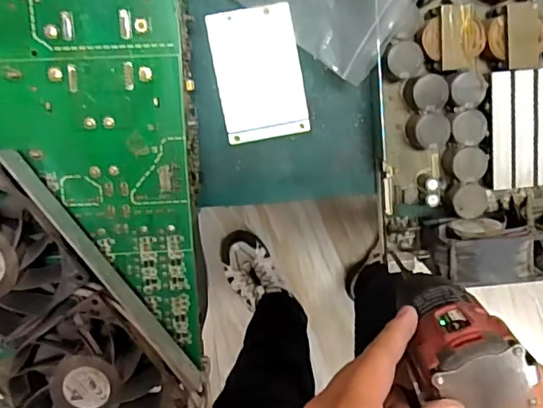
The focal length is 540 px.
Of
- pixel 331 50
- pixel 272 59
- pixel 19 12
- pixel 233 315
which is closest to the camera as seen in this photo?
pixel 19 12

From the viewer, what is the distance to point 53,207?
343 mm

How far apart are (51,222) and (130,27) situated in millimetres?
130

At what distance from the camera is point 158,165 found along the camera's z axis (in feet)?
1.18

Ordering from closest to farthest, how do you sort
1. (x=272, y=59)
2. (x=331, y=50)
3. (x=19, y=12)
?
(x=19, y=12)
(x=331, y=50)
(x=272, y=59)

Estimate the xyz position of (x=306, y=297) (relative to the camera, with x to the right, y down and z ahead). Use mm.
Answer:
(82, 217, 1271)

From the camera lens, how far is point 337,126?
474mm

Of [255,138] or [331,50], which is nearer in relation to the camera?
[331,50]

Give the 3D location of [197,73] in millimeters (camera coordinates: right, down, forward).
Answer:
(-63, -111, 458)

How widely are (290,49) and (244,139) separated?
0.282ft

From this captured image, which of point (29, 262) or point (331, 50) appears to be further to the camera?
point (331, 50)

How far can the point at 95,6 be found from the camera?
0.34 m

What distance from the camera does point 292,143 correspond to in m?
0.47

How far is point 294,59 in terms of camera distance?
45.7 cm

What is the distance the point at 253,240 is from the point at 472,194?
2.564ft

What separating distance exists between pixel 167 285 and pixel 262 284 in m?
0.81

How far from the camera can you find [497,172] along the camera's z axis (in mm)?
450

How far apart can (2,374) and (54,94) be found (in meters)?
0.18

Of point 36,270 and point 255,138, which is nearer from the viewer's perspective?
point 36,270

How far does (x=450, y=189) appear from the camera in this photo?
1.548 ft

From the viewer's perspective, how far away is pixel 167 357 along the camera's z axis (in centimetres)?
35.7

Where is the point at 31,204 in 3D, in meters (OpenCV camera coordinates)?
(-0.142, 0.000, 0.324)

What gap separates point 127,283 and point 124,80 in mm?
135
